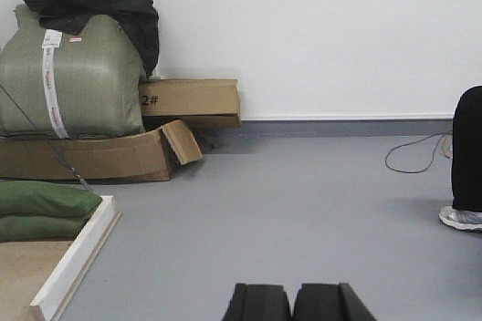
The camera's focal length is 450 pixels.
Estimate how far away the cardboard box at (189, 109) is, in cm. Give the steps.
Real span ≈ 25.4 cm
Edges: (189, 79), (189, 126)
Span in the image = 126 − 79 = 47 px
Depth = focal length × real span ÷ span in the image = 450 × 25.4 ÷ 47 = 243.2 cm
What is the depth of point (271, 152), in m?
2.477
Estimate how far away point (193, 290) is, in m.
1.483
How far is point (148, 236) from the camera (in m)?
1.769
